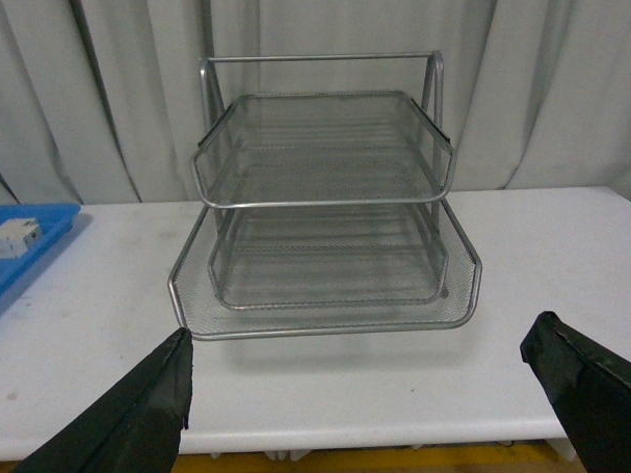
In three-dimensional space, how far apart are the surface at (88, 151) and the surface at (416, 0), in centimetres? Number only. 57.9
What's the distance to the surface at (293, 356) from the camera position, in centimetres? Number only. 44.2
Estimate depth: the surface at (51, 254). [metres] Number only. 0.631
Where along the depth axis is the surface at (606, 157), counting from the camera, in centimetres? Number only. 72.0
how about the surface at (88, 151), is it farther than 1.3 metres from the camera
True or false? false
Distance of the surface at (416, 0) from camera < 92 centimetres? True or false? true
